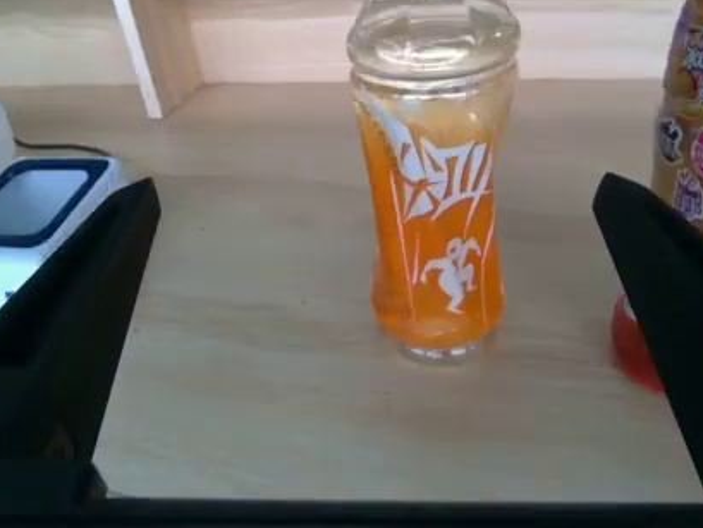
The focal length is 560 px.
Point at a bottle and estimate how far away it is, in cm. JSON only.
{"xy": [432, 47], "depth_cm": 20.7}
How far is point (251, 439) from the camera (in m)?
0.247
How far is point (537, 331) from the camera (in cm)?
28.1
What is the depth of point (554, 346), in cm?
27.2
